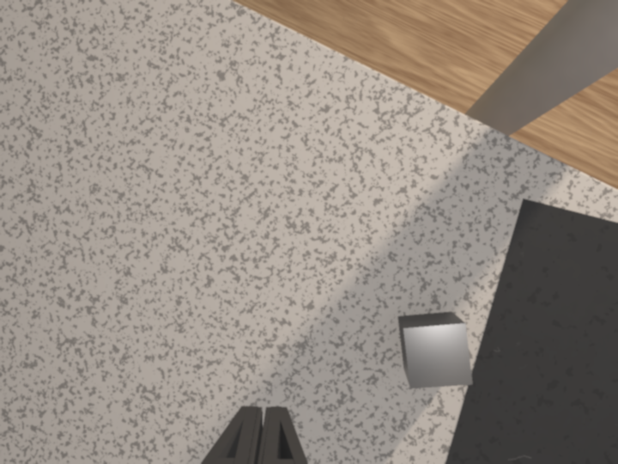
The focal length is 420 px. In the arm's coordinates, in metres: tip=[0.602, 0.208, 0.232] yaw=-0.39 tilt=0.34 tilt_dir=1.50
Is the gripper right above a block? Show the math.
Block: pixel (434, 350)
Going straight down, the gripper lands at: (331, 287)
Gap right in the image ≈ 0.077 m
Gap up in the image ≈ -0.037 m
Image right, in the arm's axes = (cos(yaw), sin(yaw)) = (cos(-0.39), sin(-0.39)) = (0.925, -0.380)
Image up, in the arm's axes = (-sin(yaw), cos(yaw)) = (0.380, 0.925)
Move = gap right × image right + gap up × image up = 0.077 × (0.925, -0.380) + (-0.037) × (0.380, 0.925) = (0.057, -0.063) m
Target = tip + move = (0.602, 0.208) + (0.057, -0.063) = (0.659, 0.145) m
Distance to move = √(0.057² + (-0.063)²) = 0.085 m
Lined up (within 0.02 m)? 0.085 ≥ 0.02, so no
